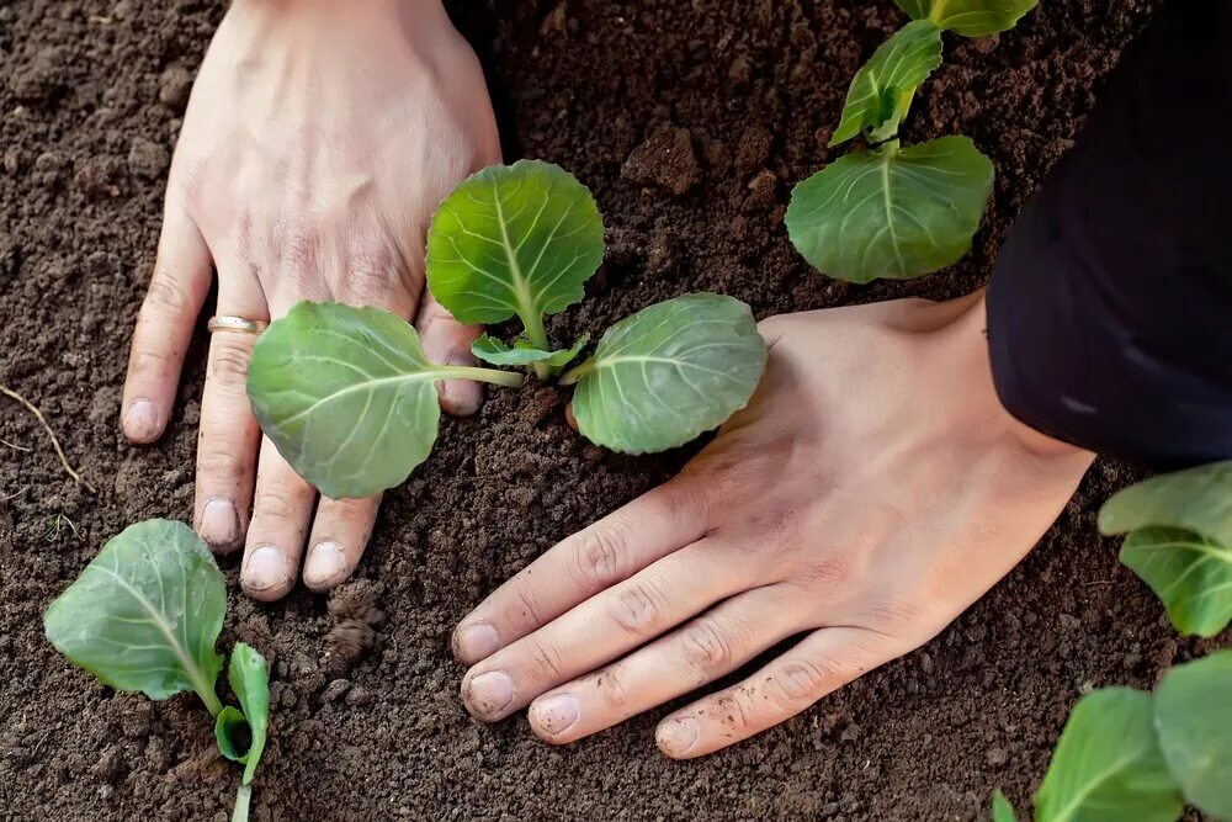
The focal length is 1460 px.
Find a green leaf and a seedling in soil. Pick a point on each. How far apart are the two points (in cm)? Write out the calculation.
Green leaf: at (349, 396), depth ~ 38.8 cm
Seedling in soil: at (495, 279), depth ~ 41.6 cm
Difference across the image ~ 5.0 cm
Depth difference = 41.6 - 38.8 = 2.8 cm
Straight-line distance = sqrt(difference across the image**2 + depth difference**2) = sqrt(5.0**2 + 2.8**2) = 5.7 cm
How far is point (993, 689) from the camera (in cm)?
43.1
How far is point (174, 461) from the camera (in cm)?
45.0
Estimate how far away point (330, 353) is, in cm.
38.8
